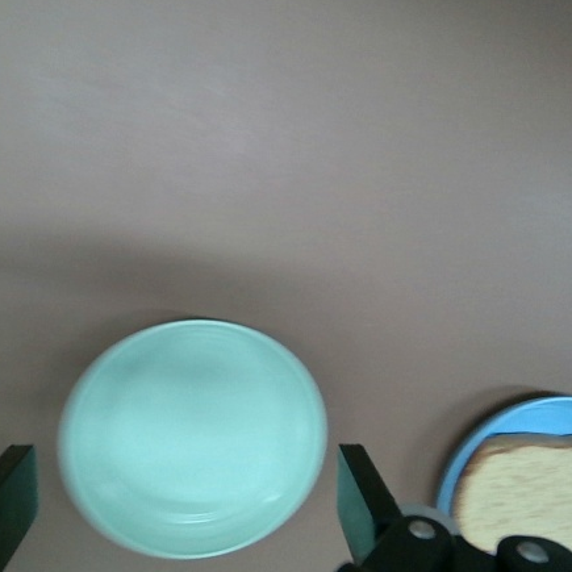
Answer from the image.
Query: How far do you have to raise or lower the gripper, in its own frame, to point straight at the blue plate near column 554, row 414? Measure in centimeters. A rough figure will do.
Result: Move the gripper 10 centimeters down.
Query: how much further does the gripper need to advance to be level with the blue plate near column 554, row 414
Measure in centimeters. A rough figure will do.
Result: 27 centimeters.
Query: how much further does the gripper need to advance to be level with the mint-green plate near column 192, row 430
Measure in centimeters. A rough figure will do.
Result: 24 centimeters.
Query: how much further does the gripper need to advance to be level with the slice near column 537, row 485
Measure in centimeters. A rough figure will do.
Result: 26 centimeters.
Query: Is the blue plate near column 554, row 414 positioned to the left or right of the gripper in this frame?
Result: Right.
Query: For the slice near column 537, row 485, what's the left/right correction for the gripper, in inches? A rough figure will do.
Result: Right by 11 inches.
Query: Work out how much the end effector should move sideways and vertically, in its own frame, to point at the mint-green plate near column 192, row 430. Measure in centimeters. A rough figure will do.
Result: Left by 1 centimeter; down by 10 centimeters.
